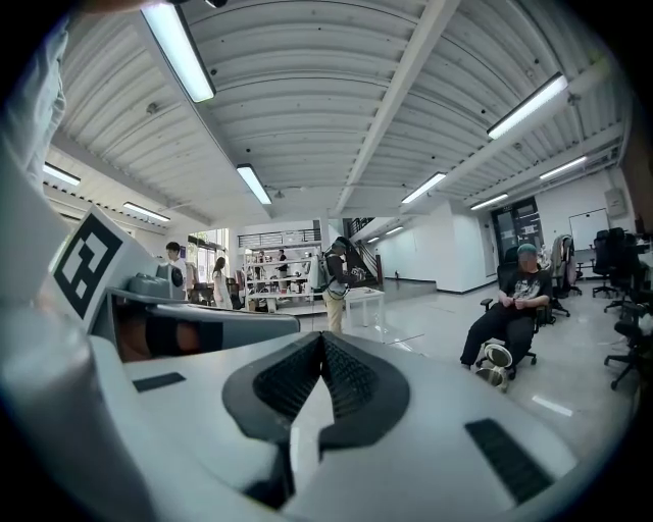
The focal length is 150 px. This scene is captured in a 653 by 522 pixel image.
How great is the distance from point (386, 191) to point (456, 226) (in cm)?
254.9

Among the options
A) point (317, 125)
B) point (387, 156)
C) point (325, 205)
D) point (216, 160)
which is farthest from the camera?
point (325, 205)

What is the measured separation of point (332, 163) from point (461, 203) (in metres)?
4.462

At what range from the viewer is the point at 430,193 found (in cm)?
286.7

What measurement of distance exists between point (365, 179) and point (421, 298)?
3.653m

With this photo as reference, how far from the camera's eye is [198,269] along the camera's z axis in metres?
4.848

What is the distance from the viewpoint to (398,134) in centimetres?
167.6

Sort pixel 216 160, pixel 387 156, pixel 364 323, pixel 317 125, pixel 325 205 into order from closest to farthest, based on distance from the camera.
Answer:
pixel 317 125
pixel 216 160
pixel 387 156
pixel 364 323
pixel 325 205

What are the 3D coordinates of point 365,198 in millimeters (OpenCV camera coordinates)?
(1046, -1510, 3769)

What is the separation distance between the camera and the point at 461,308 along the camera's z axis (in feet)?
8.492

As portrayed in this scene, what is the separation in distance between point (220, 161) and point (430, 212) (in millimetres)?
5806

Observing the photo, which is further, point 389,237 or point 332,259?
point 389,237

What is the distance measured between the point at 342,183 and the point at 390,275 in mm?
4948

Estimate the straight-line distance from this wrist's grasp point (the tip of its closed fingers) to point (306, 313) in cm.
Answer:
360.4

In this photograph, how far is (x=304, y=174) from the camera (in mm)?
2577

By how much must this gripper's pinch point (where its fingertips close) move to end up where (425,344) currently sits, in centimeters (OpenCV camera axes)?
(138.4, 115.0, 160.7)

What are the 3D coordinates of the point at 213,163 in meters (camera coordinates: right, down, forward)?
(-1.724, -1.437, 1.846)

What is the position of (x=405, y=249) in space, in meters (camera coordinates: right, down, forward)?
(3.195, -0.287, 5.708)

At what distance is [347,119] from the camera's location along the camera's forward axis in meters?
1.473

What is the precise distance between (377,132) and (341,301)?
2.158m

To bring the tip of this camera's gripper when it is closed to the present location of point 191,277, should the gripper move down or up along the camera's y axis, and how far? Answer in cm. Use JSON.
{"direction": "down", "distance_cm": 72.1}

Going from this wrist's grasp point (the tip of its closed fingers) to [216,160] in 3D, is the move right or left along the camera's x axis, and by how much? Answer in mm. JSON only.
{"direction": "left", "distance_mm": 1629}

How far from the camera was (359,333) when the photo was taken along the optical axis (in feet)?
7.950

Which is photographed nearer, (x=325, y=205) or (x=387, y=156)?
(x=387, y=156)

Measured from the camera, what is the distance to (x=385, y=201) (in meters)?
4.008

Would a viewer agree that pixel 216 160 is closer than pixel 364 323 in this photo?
Yes

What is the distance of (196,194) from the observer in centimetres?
246.4
